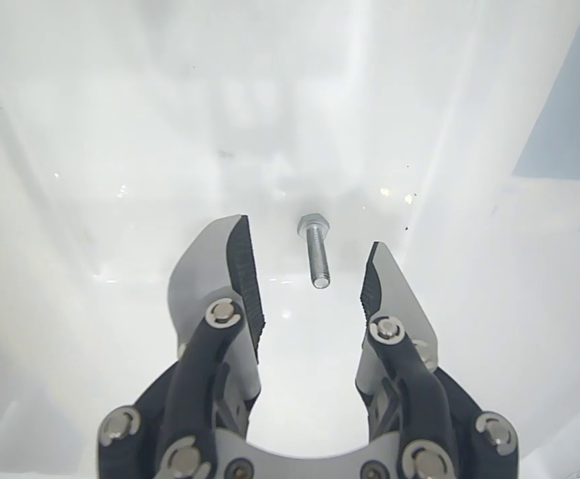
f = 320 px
Which is more close to camera, pixel <455, 402> or the bolt near <317, 259>?
Answer:
Pixel <455, 402>
Is pixel <336, 420> nearer to the camera than pixel <207, 137>, or the other way round?
Answer:
Pixel <207, 137>
Quick one: depth of pixel <476, 159>, in mm?
Answer:
138 millimetres
